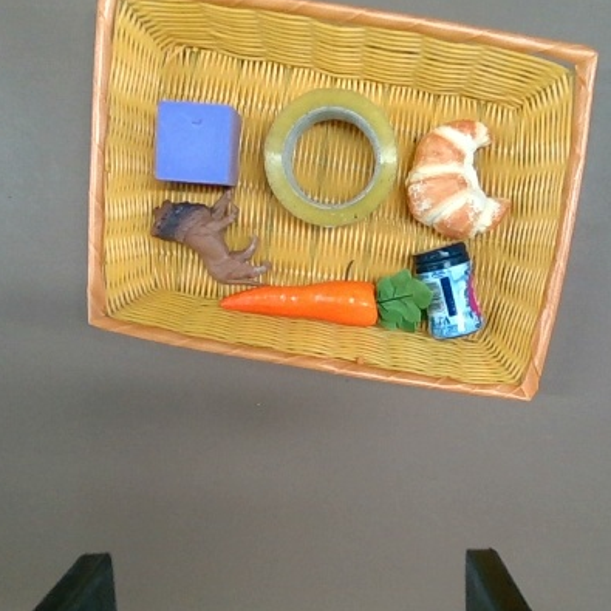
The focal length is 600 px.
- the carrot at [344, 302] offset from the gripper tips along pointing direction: 38.3cm.
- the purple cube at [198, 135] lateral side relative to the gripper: Left.
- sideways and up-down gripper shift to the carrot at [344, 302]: 2.5cm to the right, 5.2cm up.
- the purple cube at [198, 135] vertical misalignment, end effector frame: 18.9cm up.
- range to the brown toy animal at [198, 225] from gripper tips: 41.4cm.
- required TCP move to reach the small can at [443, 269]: 11.0cm to the right, 8.1cm up, 36.4cm forward.
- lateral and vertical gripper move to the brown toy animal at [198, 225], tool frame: 10.3cm to the left, 12.0cm up.
